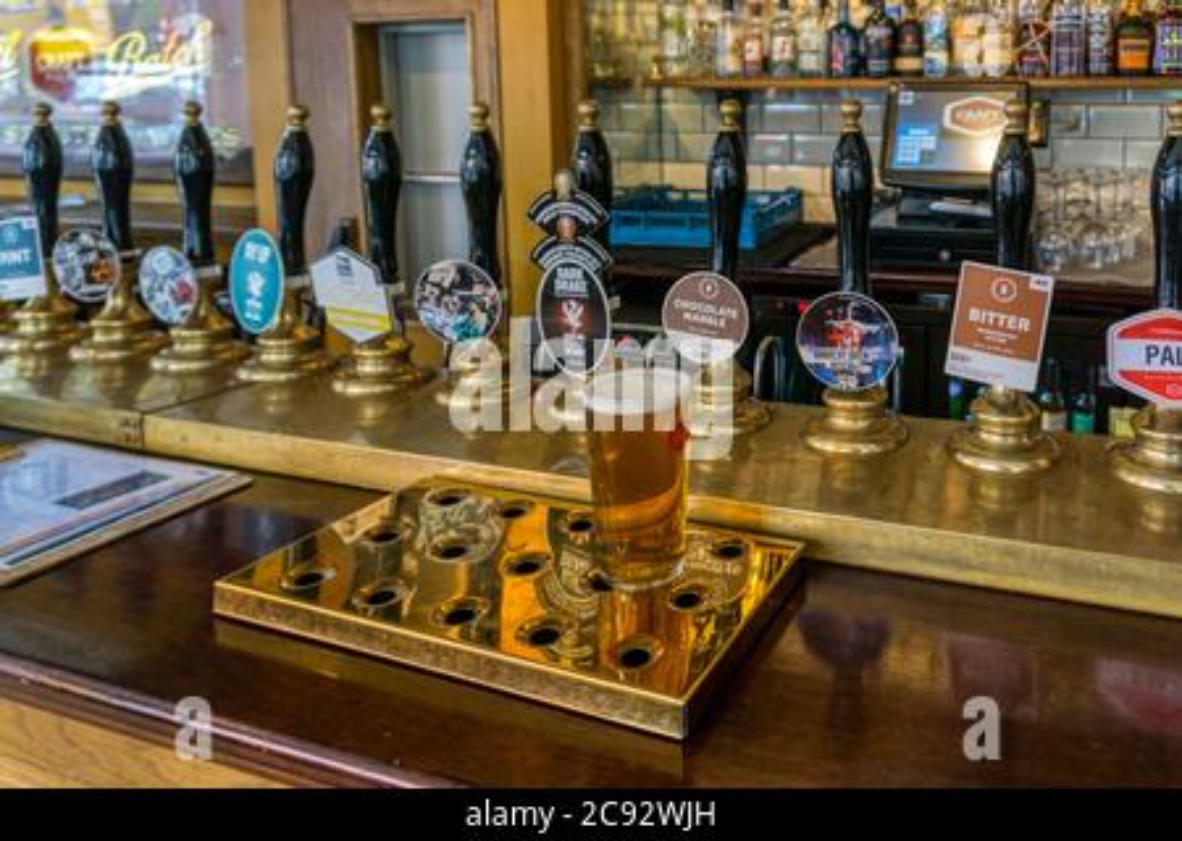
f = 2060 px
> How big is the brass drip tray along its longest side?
0.39 m
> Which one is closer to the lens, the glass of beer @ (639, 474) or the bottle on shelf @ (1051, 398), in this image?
the glass of beer
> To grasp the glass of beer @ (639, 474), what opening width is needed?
0.07 m
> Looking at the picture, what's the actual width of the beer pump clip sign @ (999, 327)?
0.09 m
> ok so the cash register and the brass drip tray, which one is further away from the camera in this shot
the cash register
